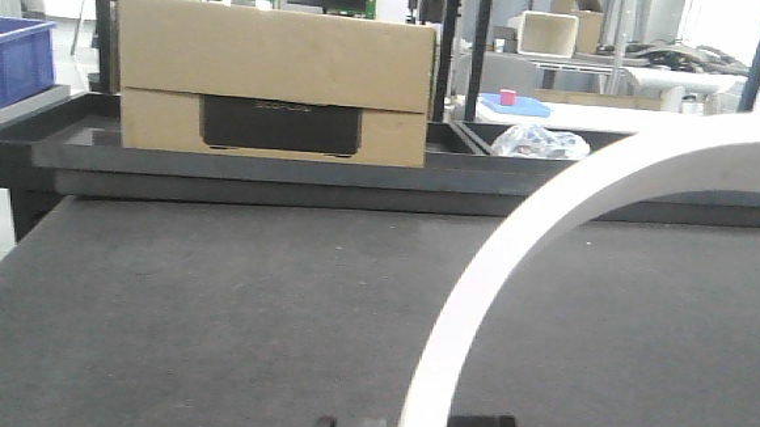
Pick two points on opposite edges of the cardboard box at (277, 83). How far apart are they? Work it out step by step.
Actual size ≈ 44.8 cm
Opposite edges: (121, 70), (428, 97)
Size in the image = √((428 - 121)² + (97 - 70)²) = 308 px
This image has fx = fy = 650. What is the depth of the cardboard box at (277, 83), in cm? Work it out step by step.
Depth = focal length · actual size / size in the image = 650 · 44.8 / 308 = 94.5 cm
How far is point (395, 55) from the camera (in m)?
0.986
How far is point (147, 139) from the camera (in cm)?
96.9
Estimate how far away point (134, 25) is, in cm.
91.5
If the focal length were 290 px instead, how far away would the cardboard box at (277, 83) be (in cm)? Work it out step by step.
Depth = focal length · actual size / size in the image = 290 · 44.8 / 308 = 42.2 cm
